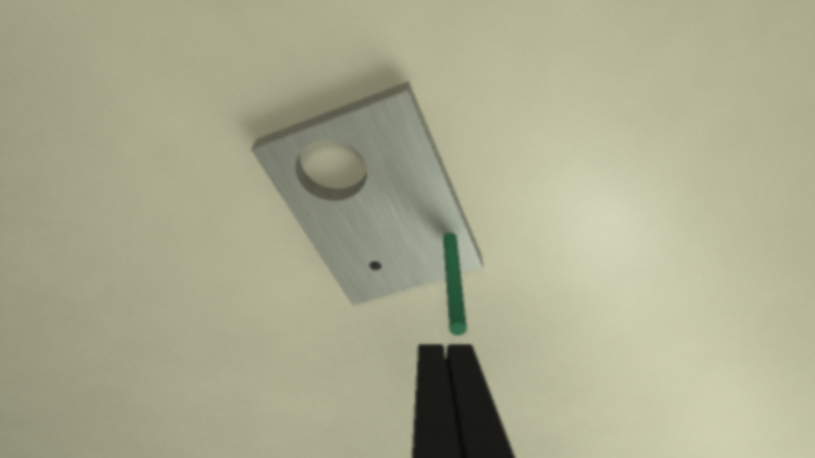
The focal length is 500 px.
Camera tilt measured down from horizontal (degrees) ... 53
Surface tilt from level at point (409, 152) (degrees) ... 0
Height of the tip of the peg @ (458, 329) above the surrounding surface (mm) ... 52
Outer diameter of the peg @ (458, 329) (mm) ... 6
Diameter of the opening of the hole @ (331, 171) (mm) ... 29
